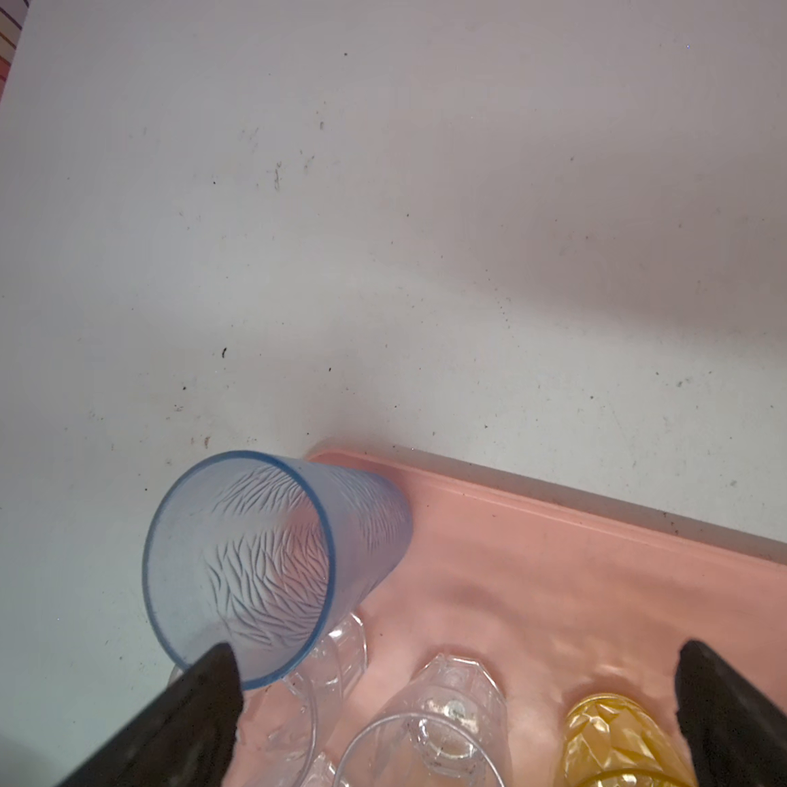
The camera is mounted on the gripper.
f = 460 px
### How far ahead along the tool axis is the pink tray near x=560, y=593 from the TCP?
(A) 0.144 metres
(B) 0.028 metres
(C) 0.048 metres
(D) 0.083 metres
A

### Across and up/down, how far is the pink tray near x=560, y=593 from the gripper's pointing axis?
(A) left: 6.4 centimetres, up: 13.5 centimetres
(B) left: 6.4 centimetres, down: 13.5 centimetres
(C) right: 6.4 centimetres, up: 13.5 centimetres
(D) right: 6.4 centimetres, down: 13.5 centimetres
D

